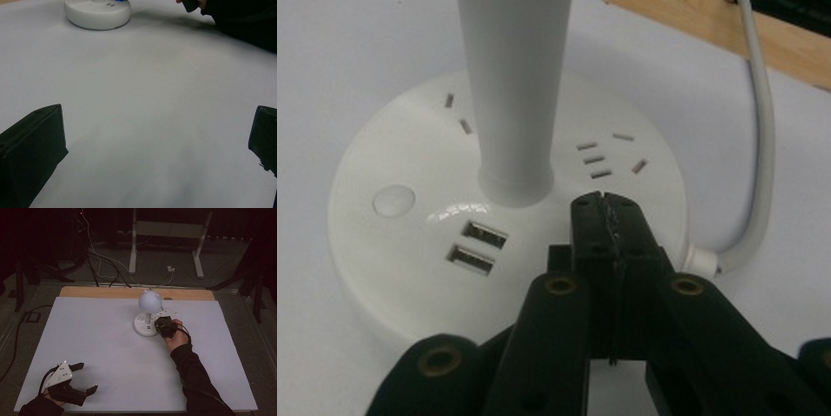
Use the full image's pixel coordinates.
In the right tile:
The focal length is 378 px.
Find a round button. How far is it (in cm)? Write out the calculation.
Location: (393, 198)
Edges: (373, 200), (414, 200)
Span in pixels = 414 - 373 = 41 px
Real span ≈ 1.3 cm
Depth = focal length × real span / span in pixels = 378 × 1.3 / 41 = 12.0 cm
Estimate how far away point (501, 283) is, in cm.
10.5
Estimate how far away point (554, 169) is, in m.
0.127
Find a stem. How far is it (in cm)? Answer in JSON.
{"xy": [516, 96], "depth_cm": 8.5}
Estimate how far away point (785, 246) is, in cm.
15.5
